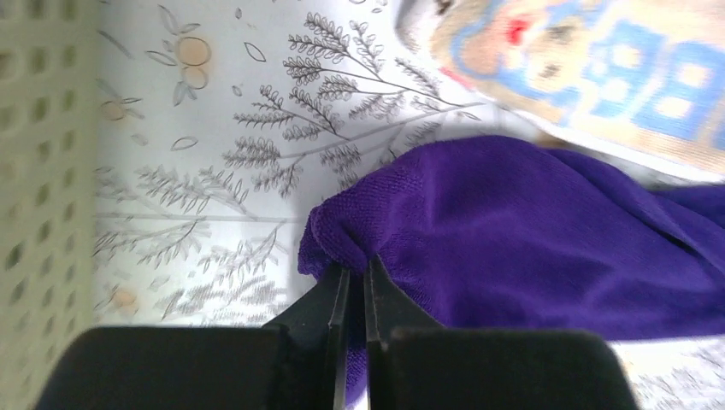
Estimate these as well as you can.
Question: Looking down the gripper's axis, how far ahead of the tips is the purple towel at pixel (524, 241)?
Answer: 3.2 cm or so.

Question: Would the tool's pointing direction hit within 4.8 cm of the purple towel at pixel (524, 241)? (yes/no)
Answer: no

